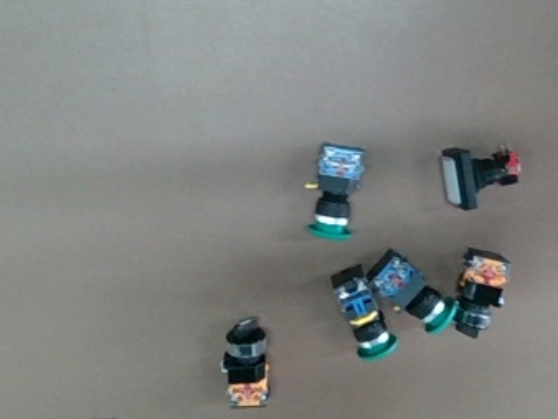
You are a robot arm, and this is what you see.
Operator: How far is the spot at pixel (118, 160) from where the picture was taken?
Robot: About 553 mm.
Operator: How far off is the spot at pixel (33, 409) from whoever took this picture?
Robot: About 608 mm.
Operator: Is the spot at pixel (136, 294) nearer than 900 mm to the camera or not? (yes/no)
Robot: Yes.
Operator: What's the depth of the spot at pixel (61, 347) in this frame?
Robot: About 594 mm.
